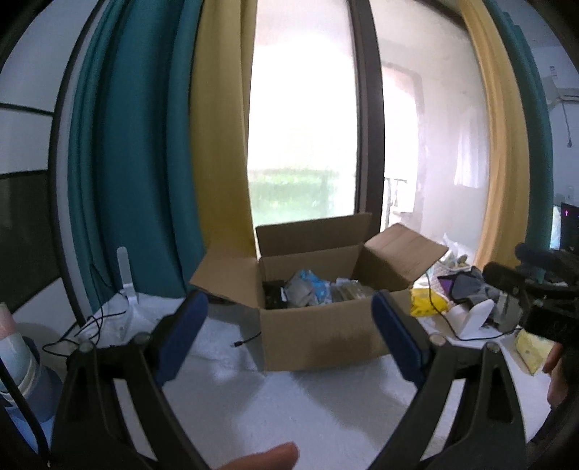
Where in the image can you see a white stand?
(473, 317)

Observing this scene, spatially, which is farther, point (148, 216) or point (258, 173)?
point (258, 173)

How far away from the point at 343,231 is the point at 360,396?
1.176 feet

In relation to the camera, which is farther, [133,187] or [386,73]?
[386,73]

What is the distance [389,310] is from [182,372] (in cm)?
37.2

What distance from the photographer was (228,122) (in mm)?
398

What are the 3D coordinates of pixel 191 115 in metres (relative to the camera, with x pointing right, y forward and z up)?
(-0.201, 0.382, 0.245)

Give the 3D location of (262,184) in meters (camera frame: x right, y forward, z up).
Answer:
(-0.073, 0.602, 0.134)

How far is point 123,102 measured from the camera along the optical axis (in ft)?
1.076

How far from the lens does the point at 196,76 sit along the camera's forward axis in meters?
0.349

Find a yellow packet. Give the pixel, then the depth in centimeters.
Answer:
(426, 308), 42.7 centimeters

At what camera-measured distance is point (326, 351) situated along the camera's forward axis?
0.312 meters

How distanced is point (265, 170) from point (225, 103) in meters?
0.239

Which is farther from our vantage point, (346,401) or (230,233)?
(230,233)

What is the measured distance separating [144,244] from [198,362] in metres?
0.304

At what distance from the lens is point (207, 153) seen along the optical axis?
0.416 m

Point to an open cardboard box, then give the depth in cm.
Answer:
(319, 332), 31.4 cm

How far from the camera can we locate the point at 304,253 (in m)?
0.547

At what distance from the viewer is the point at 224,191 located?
453 millimetres

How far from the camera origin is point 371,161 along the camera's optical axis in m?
0.587
